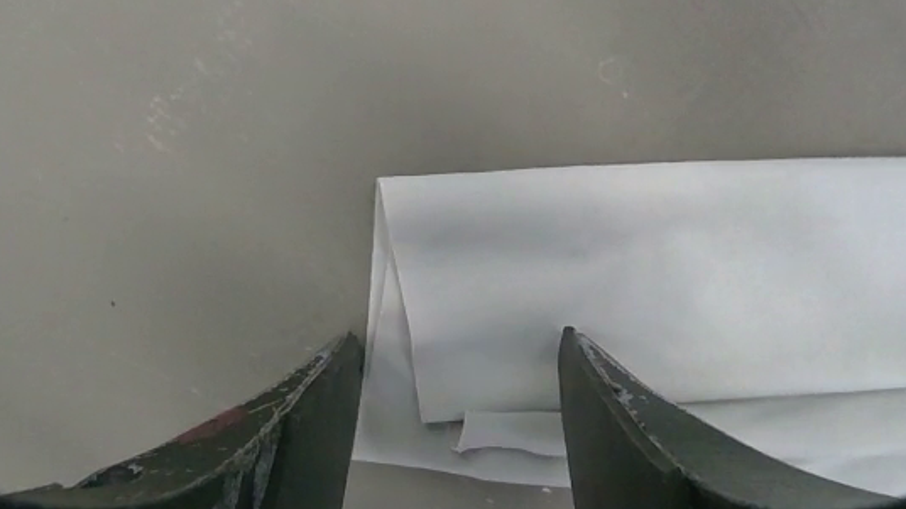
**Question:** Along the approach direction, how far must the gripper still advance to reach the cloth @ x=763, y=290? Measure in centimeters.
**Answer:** Approximately 1.1 centimeters.

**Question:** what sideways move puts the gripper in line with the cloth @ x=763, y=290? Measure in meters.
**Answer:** 0.070 meters to the right, approximately.

